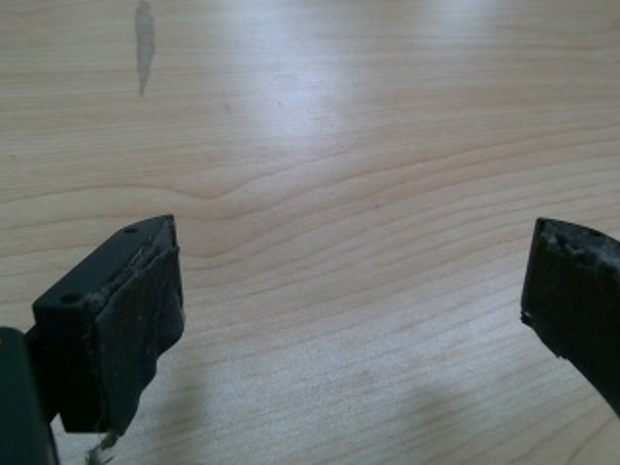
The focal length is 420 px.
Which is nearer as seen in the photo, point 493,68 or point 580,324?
point 580,324

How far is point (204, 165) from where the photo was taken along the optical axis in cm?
15.7

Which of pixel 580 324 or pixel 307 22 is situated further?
pixel 307 22

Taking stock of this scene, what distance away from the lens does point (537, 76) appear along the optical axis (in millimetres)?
222

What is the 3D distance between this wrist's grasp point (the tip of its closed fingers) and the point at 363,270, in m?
0.024

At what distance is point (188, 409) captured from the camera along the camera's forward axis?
0.105 m

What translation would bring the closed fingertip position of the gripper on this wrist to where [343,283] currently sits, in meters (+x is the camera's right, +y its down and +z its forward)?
(0.001, 0.009, 0.018)

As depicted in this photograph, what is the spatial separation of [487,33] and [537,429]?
0.221 meters

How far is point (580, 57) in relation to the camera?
0.241m

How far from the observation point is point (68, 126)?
163 millimetres

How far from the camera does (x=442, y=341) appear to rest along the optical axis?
12.3cm

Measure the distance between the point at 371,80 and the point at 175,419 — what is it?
0.168 m

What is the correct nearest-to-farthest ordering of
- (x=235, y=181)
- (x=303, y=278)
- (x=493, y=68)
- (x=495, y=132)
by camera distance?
(x=303, y=278) → (x=235, y=181) → (x=495, y=132) → (x=493, y=68)

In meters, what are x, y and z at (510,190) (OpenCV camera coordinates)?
(0.079, -0.016, 0.165)

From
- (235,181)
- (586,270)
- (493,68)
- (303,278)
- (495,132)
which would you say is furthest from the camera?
(493,68)

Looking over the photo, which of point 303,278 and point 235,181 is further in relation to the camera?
point 235,181

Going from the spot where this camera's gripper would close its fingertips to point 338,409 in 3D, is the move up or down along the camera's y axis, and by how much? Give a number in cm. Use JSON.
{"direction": "down", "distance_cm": 3.8}

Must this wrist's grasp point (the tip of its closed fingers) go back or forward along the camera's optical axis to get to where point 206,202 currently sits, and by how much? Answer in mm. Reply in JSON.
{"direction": "forward", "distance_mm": 33}

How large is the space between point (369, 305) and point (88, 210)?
0.097 m

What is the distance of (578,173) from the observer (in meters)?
0.176

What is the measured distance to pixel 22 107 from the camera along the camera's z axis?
16.7 centimetres

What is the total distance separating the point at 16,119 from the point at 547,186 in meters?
0.212

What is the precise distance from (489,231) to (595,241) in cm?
7.3

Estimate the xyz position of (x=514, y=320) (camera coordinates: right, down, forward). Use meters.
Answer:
(0.063, 0.027, 0.130)

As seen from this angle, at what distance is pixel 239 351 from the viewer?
0.115 meters

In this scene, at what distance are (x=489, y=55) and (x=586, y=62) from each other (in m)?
0.058

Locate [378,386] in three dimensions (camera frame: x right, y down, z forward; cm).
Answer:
(1.8, 4.2, 11.3)
